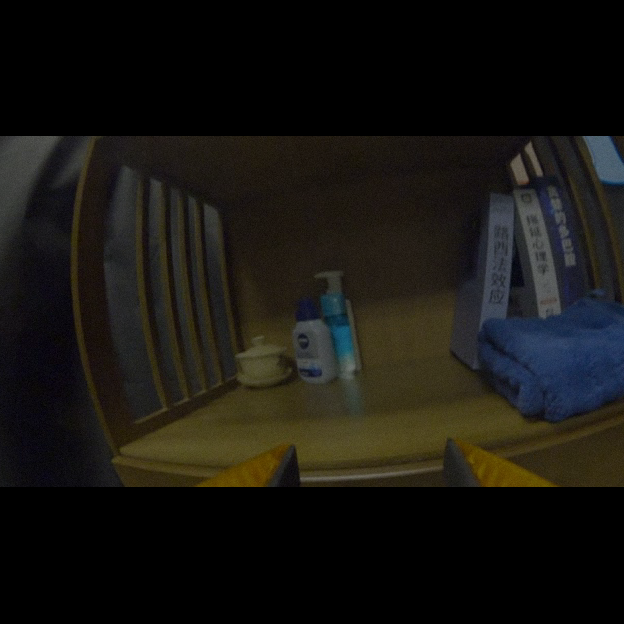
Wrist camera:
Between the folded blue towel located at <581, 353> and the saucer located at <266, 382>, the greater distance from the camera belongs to the saucer.
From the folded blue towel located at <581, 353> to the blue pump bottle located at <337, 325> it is 34 centimeters.
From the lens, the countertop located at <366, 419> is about 28 centimeters away.
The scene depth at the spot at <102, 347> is 29 centimeters.
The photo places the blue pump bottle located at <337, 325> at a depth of 48 centimeters.
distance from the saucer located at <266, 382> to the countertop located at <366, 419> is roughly 23 centimeters
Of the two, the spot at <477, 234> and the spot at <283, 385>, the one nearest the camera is the spot at <477, 234>.
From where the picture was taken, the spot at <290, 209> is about 57 centimeters away.
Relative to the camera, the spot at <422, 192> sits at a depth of 52 centimeters.
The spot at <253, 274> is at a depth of 59 centimeters.
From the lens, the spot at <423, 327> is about 52 centimeters away.
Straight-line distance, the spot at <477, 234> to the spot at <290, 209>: 33 centimeters.
